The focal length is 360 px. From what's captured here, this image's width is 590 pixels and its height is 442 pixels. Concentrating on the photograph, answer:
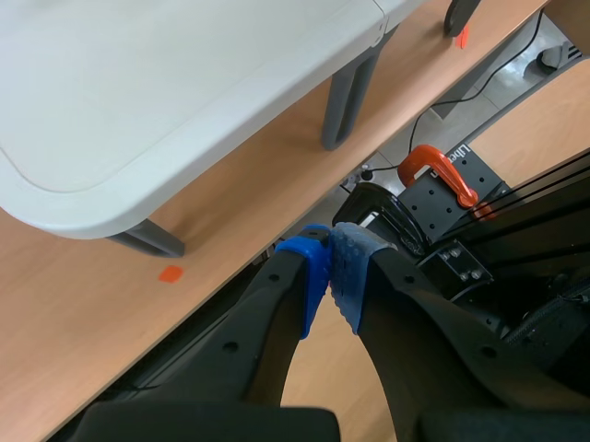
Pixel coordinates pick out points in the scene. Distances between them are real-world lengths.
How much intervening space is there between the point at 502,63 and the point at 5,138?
1.56 m

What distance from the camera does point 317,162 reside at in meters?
0.46

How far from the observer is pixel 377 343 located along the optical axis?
4.03 inches

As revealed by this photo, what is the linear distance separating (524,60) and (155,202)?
1609 mm

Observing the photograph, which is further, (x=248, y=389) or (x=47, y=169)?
(x=47, y=169)

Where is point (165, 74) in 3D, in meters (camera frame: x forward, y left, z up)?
(0.231, 0.085, 0.099)

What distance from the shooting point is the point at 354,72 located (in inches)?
12.23

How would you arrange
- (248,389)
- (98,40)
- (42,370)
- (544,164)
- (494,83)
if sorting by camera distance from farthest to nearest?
1. (494,83)
2. (544,164)
3. (42,370)
4. (98,40)
5. (248,389)

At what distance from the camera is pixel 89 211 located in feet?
0.69

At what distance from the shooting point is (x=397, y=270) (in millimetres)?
97

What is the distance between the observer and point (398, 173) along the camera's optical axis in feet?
1.68

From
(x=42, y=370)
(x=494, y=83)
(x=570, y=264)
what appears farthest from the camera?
(x=494, y=83)

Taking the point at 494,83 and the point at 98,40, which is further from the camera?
the point at 494,83

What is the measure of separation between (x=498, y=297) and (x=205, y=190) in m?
0.36

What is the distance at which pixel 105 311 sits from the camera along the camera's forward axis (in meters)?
0.41

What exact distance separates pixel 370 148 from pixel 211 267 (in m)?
0.25

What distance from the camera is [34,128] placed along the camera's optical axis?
21.7cm

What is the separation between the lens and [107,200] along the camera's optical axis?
21.3 centimetres

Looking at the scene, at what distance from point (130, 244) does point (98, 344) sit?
0.499ft

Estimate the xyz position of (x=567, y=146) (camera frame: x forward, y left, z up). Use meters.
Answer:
(0.472, -0.354, 0.107)

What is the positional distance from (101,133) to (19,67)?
0.07 meters

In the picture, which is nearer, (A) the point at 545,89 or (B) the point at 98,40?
(B) the point at 98,40

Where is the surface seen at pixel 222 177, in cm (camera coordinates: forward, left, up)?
(45.4, 9.5, 6.4)
